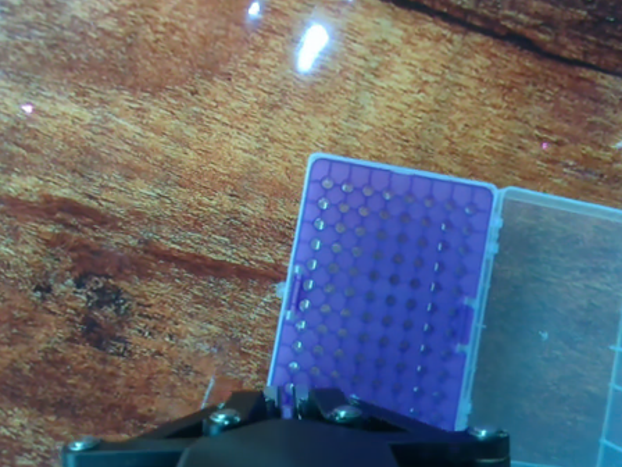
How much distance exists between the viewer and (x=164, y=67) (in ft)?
1.04

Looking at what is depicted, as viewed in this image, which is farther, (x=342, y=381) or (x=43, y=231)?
(x=43, y=231)

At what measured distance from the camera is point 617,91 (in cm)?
31.9

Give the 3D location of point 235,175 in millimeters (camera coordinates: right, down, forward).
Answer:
(-38, -29, 315)

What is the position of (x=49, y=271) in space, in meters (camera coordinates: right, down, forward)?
(-0.131, 0.019, 0.313)

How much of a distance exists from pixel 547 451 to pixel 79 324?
0.24 m

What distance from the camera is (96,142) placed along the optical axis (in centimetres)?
31.5

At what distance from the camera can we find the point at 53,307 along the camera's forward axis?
0.31m

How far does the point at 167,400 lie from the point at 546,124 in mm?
234

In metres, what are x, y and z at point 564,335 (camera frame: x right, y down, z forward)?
(0.124, 0.050, 0.312)

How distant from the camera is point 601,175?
0.32 metres

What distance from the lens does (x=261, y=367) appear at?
312 millimetres

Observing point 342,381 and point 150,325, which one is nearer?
point 342,381

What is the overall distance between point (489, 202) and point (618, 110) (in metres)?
0.10

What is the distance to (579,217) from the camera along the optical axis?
1.031ft

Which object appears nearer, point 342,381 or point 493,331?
point 342,381

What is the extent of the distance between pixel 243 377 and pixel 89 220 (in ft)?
0.36

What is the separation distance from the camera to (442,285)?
10.54 inches

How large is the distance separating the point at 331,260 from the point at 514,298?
103 mm

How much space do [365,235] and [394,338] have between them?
0.148ft

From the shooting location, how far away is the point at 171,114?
316mm
